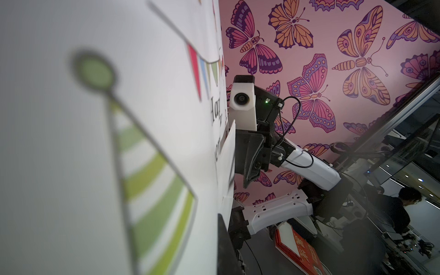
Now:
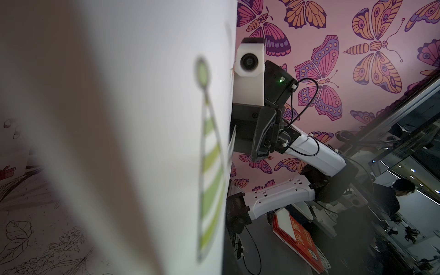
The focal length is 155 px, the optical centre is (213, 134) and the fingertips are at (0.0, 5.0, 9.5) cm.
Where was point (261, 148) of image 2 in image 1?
[252, 170]
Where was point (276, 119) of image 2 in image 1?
[265, 143]
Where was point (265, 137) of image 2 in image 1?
[255, 161]
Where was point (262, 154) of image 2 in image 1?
[253, 176]
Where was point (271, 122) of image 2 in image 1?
[260, 147]
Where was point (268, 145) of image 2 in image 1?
[259, 167]
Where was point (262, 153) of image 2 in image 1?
[253, 174]
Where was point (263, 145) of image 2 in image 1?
[254, 167]
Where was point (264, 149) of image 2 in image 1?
[255, 171]
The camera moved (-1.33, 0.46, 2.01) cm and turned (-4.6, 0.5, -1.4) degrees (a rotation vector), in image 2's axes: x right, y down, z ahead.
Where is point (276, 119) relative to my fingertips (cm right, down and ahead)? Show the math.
Same point in image 1: (265, 143)
Lens distortion: small
Corrected for the turn = (265, 143) rotated by (4.6, -0.5, 1.4) degrees = (263, 132)
Parallax in x = 263 − 276 = -13 px
Pixels from centre = 263 − 213 = 50 px
Depth = (focal length × move right − pixels from centre × move ahead) ÷ parallax = (155 × (-1.33) − 50 × 2.01) ÷ (-13) = (-206.15 − 100.5) ÷ (-13) = -306.65 ÷ (-13) = 23.6 cm
Right of the camera ≈ 9.7 cm
Down from the camera ≈ -2.2 cm
Offset = (right, down, depth) − fingertips = (9.7, -2.2, 23.6) − (0.0, 5.0, 9.5) = (9.7, -7.2, 14.1) cm
Between the fingers? no
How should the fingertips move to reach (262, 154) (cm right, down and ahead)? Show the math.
Same point in image 1: (253, 176)
Lens distortion: small, but non-square pixels can throw off triangulation
Estimated depth ≈ 21.7 cm
Right of the camera ≈ 6.9 cm
Down from the camera ≈ 2.6 cm
Offset = (right, down, depth) − fingertips = (6.9, 2.6, 21.7) − (0.0, 5.0, 9.5) = (6.9, -2.4, 12.2) cm
Between the fingers? no
